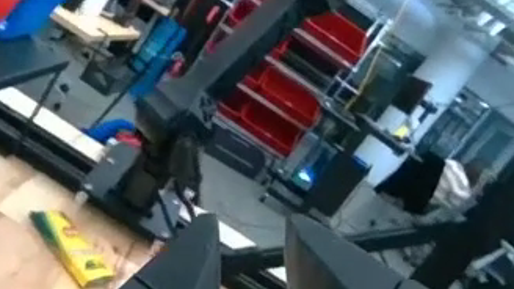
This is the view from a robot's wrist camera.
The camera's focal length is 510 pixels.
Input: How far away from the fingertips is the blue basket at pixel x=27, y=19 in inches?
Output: 17.6
